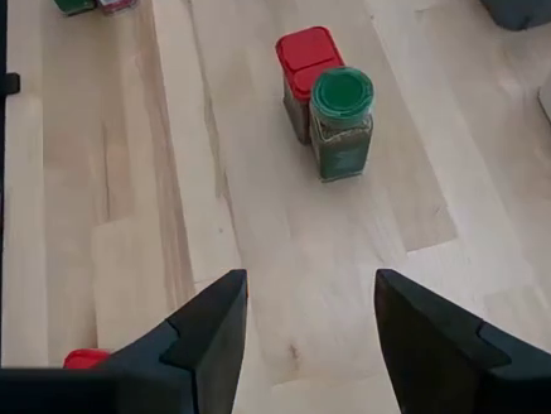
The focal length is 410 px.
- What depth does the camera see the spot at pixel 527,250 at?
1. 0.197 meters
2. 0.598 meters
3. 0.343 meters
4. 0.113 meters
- 3
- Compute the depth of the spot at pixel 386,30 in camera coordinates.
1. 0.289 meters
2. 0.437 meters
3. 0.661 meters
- 2
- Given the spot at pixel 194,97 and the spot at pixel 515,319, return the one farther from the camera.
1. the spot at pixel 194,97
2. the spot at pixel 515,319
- 1
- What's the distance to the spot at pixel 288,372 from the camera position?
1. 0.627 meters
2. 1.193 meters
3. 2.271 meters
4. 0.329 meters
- 4
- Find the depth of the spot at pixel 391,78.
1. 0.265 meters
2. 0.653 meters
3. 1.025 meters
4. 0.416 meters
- 4
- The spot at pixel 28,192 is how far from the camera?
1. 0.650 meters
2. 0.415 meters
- 2
